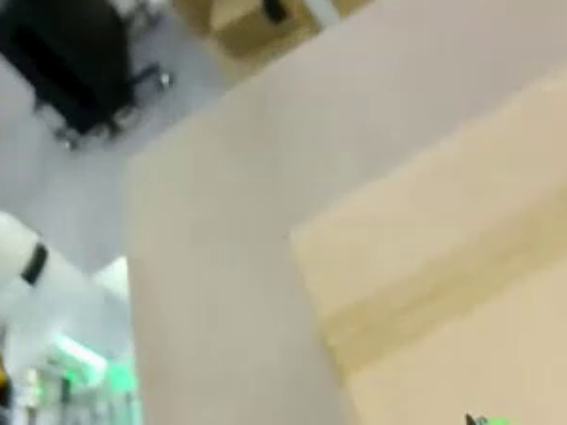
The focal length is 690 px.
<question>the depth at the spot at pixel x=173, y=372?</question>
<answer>Approx. 644 millimeters</answer>
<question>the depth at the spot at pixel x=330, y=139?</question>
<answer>Approx. 746 millimeters</answer>
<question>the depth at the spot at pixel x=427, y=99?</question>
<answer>Approx. 713 millimeters</answer>
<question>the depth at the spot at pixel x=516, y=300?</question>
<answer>Approx. 401 millimeters</answer>
